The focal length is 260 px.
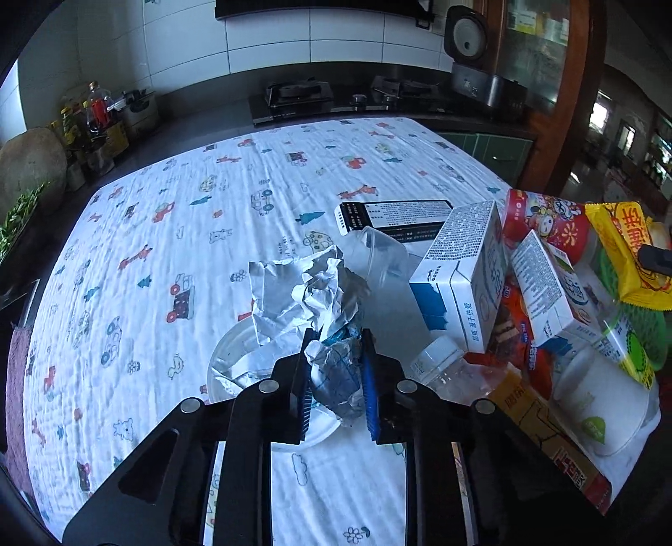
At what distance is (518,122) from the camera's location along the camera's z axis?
0.818 metres

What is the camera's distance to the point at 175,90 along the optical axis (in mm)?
676

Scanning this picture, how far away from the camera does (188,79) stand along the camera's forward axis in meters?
0.670

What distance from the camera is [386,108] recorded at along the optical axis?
0.653 meters

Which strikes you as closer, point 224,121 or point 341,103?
point 224,121

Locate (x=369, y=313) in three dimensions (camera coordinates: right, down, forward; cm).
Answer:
(2.4, 3.3, 19.8)

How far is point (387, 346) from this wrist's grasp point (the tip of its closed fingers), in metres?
0.065

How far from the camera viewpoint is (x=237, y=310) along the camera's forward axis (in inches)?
7.86

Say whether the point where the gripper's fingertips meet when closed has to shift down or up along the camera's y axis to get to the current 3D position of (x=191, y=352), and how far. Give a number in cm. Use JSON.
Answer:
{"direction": "down", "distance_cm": 2.9}

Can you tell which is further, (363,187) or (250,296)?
(363,187)

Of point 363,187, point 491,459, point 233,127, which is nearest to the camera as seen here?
point 491,459

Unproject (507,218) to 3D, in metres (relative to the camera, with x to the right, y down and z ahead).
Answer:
(0.186, -0.058, 0.237)

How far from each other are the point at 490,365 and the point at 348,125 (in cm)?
50.9

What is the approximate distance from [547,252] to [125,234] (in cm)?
49.1

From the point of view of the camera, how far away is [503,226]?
24.6 centimetres

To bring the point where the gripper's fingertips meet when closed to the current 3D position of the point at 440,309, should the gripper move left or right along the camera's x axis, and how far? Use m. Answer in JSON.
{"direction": "right", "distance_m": 0.062}

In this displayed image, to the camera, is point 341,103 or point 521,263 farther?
point 341,103

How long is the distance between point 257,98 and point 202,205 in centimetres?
72.9

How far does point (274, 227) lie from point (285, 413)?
221 millimetres

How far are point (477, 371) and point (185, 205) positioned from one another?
36.6 cm

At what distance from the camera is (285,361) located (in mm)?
93

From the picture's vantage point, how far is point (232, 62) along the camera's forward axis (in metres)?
0.696

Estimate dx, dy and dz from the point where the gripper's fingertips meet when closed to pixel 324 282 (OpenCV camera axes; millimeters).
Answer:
(-6, -30, -10)

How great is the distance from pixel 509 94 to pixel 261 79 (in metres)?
0.967

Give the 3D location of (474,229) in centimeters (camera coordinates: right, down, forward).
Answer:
(9.4, -2.9, 16.0)

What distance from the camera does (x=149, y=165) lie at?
16.40 inches

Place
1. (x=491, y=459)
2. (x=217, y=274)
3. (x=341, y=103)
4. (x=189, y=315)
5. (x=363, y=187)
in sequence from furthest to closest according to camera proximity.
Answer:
(x=341, y=103) → (x=363, y=187) → (x=217, y=274) → (x=189, y=315) → (x=491, y=459)
